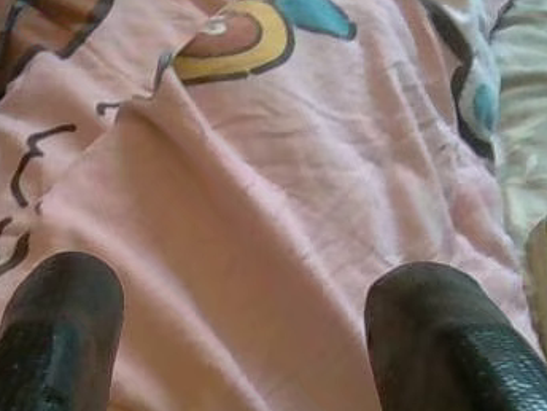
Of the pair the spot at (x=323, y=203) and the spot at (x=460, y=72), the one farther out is the spot at (x=460, y=72).
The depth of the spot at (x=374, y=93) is 321 millimetres.
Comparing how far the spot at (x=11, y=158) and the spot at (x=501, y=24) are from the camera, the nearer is the spot at (x=11, y=158).
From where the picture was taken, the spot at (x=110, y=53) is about 376 millimetres away.
